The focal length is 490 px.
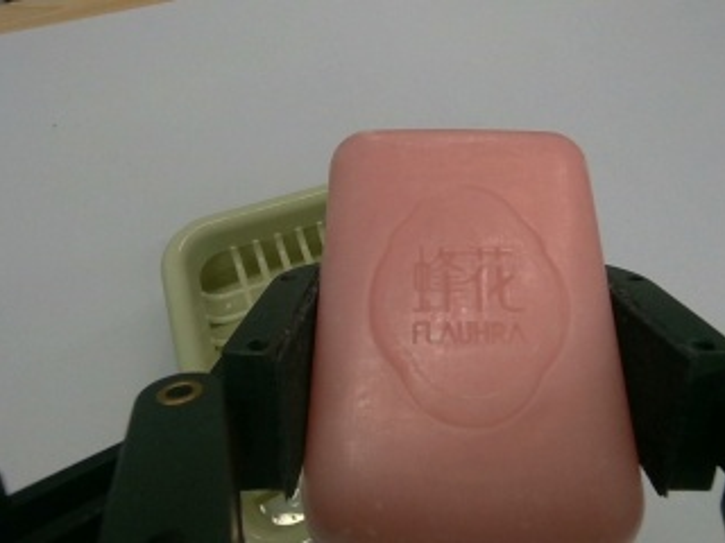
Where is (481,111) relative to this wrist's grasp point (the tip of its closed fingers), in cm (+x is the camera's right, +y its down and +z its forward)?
(4.8, -9.7, 15.8)

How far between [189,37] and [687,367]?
322 mm

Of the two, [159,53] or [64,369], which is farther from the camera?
[159,53]

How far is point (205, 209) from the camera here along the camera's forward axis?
0.770ft

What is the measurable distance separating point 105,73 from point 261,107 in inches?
3.65

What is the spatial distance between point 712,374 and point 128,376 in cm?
19.0

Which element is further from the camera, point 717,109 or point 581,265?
point 717,109

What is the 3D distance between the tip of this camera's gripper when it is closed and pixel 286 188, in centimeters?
14.8

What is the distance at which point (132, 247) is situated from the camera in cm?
22.4

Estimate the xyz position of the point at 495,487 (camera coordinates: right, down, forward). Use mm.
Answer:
(18, 30, 66)

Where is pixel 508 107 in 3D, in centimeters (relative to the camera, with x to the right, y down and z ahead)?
(8.3, -9.3, 27.2)

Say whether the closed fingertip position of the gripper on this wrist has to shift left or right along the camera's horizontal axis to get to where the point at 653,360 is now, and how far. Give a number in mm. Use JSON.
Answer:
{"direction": "right", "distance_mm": 24}

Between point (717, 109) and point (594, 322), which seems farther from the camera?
point (717, 109)

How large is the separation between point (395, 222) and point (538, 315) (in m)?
0.027

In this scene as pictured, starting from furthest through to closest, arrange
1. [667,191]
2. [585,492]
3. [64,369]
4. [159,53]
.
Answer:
[159,53] > [667,191] > [64,369] > [585,492]

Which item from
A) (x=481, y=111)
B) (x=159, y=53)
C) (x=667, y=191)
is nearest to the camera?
(x=667, y=191)

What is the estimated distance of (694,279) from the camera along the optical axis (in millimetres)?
212

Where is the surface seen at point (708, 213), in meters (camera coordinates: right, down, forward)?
(0.174, -0.029, 0.232)

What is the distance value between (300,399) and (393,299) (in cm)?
2.1

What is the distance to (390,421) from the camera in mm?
70

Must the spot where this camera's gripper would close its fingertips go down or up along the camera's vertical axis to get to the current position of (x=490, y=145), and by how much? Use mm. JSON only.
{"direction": "up", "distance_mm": 30}

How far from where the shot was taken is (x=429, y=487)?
0.066 metres

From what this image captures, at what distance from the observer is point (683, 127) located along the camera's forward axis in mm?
264

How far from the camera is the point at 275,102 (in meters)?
0.273

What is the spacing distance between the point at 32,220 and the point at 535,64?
0.281m

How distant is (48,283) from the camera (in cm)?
21.4

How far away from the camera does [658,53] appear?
11.84 inches
